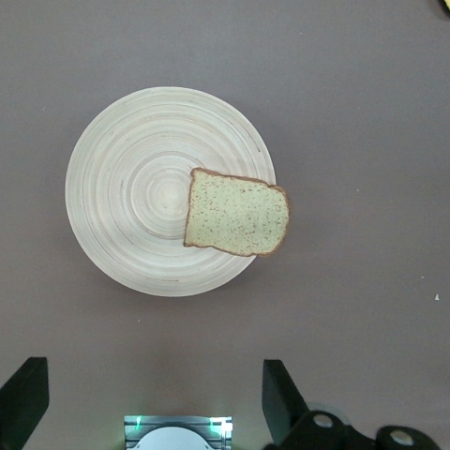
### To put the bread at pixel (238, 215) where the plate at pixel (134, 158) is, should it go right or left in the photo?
left

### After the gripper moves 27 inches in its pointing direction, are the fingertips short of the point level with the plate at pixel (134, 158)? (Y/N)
N

